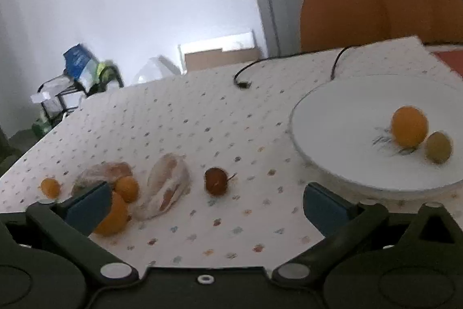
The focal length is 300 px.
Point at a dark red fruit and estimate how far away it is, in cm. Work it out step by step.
Position in the image: (215, 180)
Opposite edges: (204, 177), (228, 186)
Size in pixels = √((228 - 204)² + (186 - 177)²) = 26 px
Real size ≈ 2.2 cm
Distance from the camera = focal length · real size / size in pixels = 300 · 2.2 / 26 = 25.4 cm
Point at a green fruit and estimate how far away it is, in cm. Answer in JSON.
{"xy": [438, 147], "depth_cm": 20.0}
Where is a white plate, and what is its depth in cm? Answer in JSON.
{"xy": [339, 127], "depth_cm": 28.7}
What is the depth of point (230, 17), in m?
1.680
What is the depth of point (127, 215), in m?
0.269
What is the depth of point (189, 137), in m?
0.371
